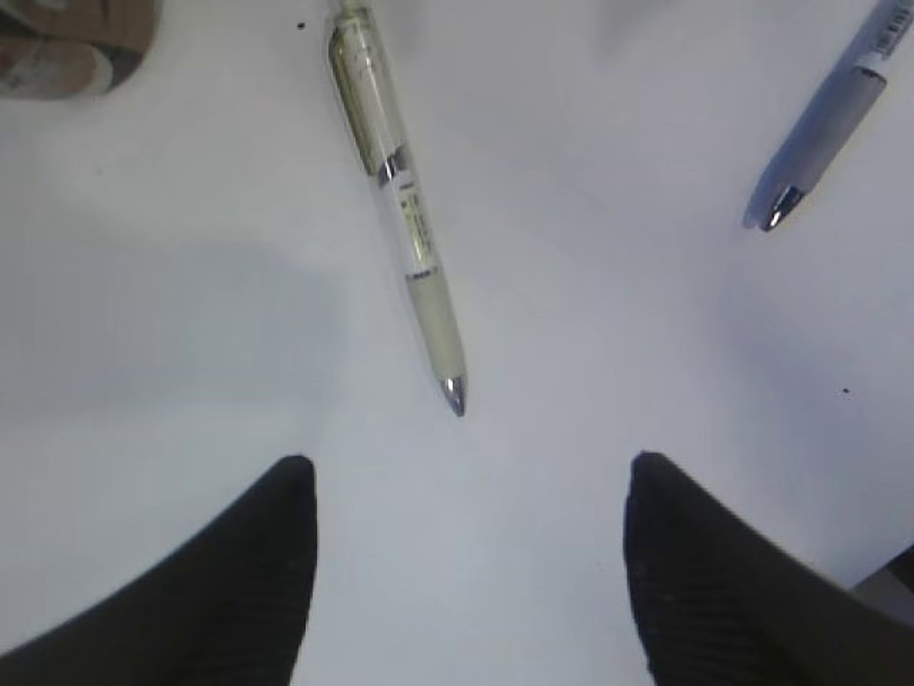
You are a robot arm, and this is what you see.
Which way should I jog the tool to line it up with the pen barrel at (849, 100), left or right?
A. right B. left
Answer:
A
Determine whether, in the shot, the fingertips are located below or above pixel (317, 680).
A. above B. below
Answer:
A
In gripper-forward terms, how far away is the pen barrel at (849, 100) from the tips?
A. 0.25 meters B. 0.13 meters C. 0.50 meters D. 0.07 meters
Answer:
B
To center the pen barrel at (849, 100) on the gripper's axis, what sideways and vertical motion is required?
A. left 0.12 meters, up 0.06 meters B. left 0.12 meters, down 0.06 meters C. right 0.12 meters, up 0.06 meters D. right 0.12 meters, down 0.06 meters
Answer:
C
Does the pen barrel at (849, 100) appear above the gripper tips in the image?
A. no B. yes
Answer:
B
